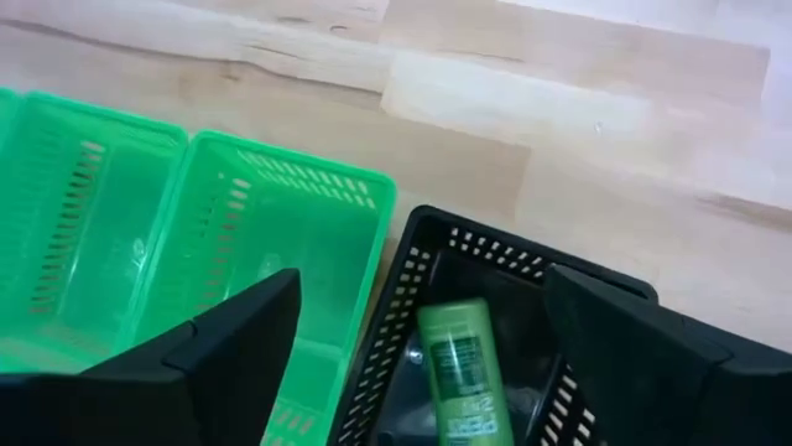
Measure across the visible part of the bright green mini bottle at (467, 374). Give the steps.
True size ≈ 3.6 cm
Edge pixels: (429, 382), (499, 369)
Size in the image = √((499 - 429)² + (382 - 369)²) = 71 px
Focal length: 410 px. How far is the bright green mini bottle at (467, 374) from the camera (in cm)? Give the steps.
Distance from the camera = focal length · true size / size in the image = 410 · 3.6 / 71 = 20.8 cm
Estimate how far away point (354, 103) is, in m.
0.260
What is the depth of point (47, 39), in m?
0.305
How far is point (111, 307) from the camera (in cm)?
26.5
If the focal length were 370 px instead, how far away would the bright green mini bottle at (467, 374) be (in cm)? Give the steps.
Distance from the camera = focal length · true size / size in the image = 370 · 3.6 / 71 = 18.8 cm
